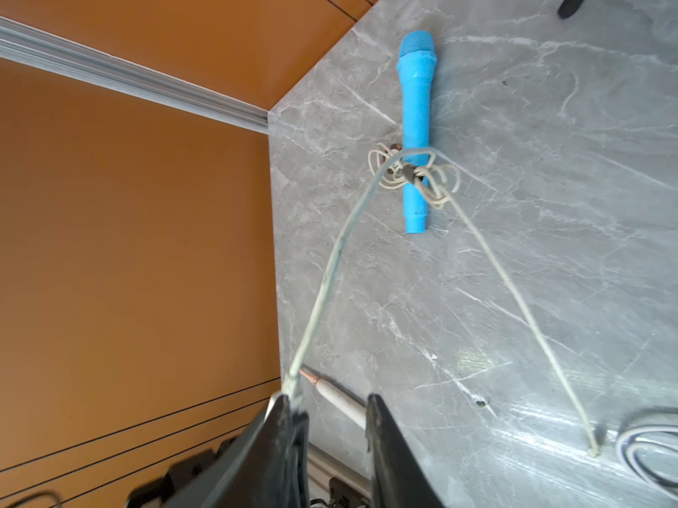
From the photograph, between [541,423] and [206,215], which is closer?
[541,423]

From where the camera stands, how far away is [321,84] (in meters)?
0.545

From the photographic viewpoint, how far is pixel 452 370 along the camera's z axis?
36.0 centimetres

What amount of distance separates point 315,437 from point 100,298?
1.538 feet

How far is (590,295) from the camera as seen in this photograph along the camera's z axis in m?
0.265

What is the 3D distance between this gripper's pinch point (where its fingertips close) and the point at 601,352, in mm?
287

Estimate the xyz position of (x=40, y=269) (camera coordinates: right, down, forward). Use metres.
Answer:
(-0.492, 0.024, 0.450)

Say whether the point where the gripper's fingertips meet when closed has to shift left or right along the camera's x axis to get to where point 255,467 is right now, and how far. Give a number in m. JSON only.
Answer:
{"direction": "left", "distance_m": 0.017}

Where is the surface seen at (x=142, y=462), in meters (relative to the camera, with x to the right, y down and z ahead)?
(-0.363, 0.358, 0.518)

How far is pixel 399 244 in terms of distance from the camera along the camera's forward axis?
417mm

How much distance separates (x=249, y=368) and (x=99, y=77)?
63.2 centimetres

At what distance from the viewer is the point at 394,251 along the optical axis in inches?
16.65

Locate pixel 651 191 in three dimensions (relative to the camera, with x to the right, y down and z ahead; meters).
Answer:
(0.252, -0.047, 0.238)

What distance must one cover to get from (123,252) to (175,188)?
157 mm

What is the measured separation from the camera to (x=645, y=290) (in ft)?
0.793

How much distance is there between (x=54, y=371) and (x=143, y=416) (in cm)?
16.0

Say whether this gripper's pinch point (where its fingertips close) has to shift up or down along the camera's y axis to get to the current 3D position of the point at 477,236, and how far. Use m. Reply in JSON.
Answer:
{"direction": "up", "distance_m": 0.069}

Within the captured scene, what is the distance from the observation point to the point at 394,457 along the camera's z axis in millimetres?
71

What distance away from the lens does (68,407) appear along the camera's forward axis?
459 millimetres

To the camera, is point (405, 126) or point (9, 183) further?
point (9, 183)

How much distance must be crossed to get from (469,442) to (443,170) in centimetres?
30.7

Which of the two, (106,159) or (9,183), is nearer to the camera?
(9,183)

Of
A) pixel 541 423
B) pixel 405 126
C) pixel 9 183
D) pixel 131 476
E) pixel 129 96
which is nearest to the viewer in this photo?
pixel 541 423

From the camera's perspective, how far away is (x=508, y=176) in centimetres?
31.3

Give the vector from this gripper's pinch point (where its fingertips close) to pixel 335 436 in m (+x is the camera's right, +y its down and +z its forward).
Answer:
(-0.005, 0.259, 0.427)

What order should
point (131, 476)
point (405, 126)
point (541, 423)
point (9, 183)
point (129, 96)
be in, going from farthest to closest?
point (129, 96) → point (131, 476) → point (9, 183) → point (405, 126) → point (541, 423)

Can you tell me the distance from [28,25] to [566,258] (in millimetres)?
825
